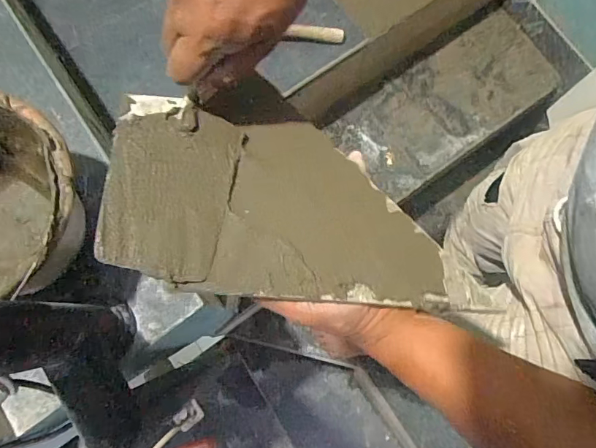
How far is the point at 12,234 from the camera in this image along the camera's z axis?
0.582 meters

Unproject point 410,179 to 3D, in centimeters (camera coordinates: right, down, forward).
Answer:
(26.6, -10.6, 106.9)

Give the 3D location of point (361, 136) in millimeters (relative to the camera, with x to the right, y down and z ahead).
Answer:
(157, -216, 1109)

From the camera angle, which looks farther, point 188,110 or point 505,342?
point 505,342

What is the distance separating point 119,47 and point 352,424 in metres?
1.215

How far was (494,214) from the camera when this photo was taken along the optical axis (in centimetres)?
69.6

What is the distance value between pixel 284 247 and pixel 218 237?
0.171ft

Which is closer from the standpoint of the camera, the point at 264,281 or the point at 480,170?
the point at 264,281

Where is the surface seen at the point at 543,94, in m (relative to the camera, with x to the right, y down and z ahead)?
(0.618, -0.326, 1.146)

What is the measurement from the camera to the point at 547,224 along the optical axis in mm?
485

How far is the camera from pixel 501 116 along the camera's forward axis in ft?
3.711

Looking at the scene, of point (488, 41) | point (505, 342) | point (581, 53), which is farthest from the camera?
point (488, 41)

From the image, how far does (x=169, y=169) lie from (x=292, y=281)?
12.6 cm

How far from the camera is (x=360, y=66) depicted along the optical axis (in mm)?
1120

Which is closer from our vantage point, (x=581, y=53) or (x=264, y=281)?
(x=264, y=281)

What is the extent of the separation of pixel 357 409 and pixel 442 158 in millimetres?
761

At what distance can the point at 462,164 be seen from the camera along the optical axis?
1292 millimetres

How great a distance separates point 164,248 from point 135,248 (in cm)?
2.0

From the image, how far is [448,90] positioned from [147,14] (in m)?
0.741

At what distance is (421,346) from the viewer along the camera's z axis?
356 mm

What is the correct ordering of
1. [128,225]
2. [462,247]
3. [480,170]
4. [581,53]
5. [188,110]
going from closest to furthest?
1. [128,225]
2. [188,110]
3. [462,247]
4. [581,53]
5. [480,170]

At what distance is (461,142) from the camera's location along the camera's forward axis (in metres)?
1.103

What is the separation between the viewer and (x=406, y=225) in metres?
0.390
